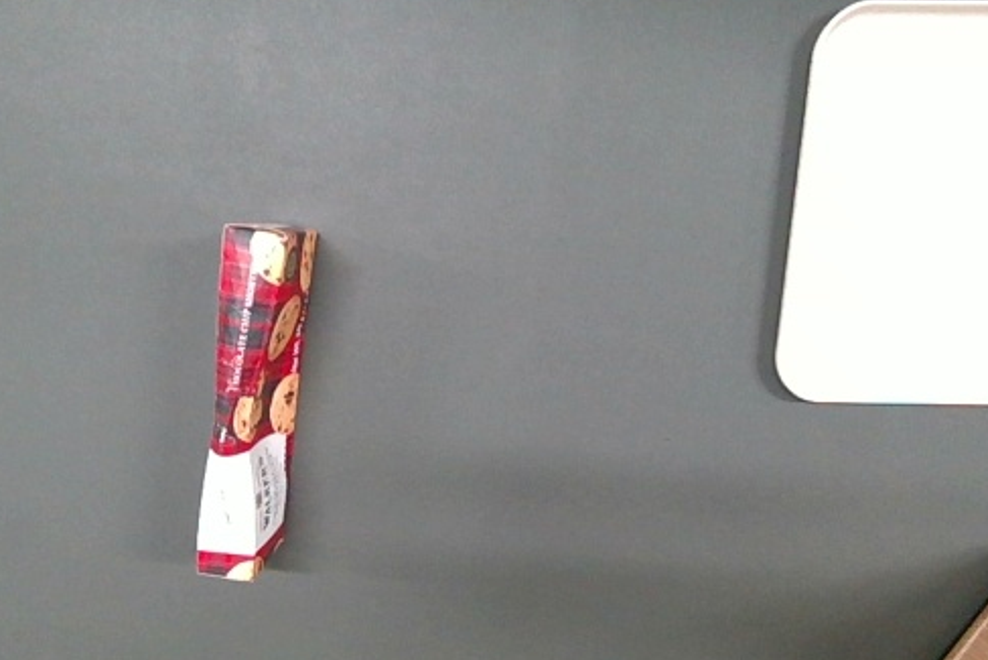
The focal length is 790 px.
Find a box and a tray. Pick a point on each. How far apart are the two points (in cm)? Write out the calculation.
Box: at (252, 401), depth ≈ 51.0 cm
Tray: at (928, 202), depth ≈ 54.2 cm
Difference across the image ≈ 48.2 cm
Depth difference = 54.2 - 51.0 = 3.2 cm
Total distance = sqrt(difference across the image^2 + depth difference^2) = sqrt(48.2^2 + 3.2^2) = 48.3 cm
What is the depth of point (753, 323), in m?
0.568
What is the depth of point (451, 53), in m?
0.529
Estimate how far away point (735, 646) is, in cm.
63.3
